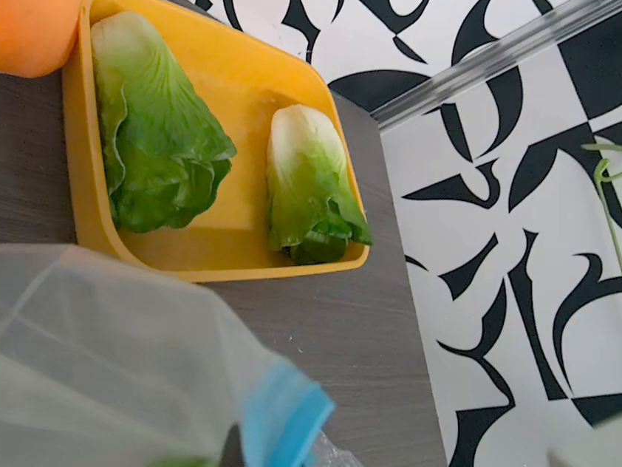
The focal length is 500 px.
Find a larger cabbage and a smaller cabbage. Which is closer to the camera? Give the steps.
Larger cabbage: pixel (159, 145), depth ~ 34.1 cm
Smaller cabbage: pixel (312, 188), depth ~ 50.3 cm
Comparison: 34.1 < 50.3
Closer to the camera: larger cabbage
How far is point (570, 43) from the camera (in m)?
0.729
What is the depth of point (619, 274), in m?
0.625
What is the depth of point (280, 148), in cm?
54.4
